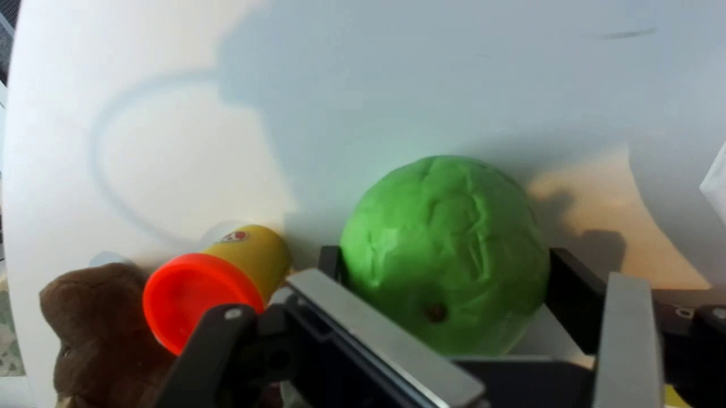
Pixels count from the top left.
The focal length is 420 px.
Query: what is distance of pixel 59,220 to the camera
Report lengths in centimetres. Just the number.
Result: 24.0
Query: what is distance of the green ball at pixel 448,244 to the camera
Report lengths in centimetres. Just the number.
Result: 12.8
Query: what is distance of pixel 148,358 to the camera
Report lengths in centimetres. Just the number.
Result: 21.7
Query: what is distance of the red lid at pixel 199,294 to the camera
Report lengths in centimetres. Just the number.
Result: 17.4
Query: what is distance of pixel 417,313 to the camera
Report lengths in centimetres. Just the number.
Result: 13.1
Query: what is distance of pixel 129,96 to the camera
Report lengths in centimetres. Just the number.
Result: 20.5
